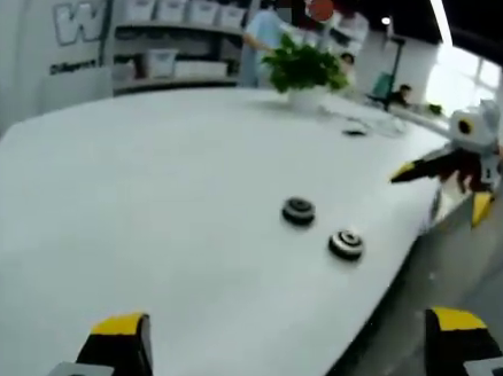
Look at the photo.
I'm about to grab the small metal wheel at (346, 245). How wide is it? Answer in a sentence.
The real width of the small metal wheel at (346, 245) is roughly 3.8 cm.

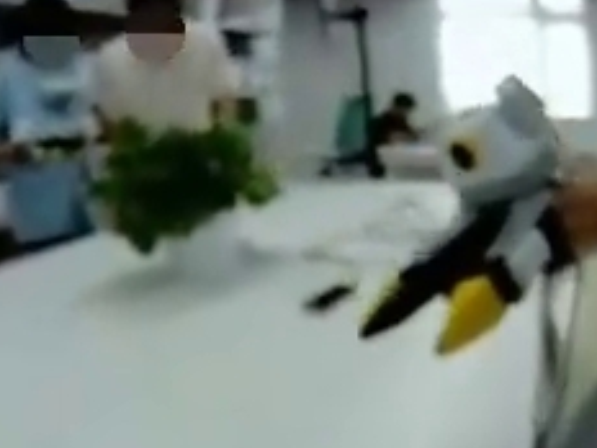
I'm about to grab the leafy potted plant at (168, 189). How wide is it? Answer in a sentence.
The real width of the leafy potted plant at (168, 189) is roughly 31.9 cm.

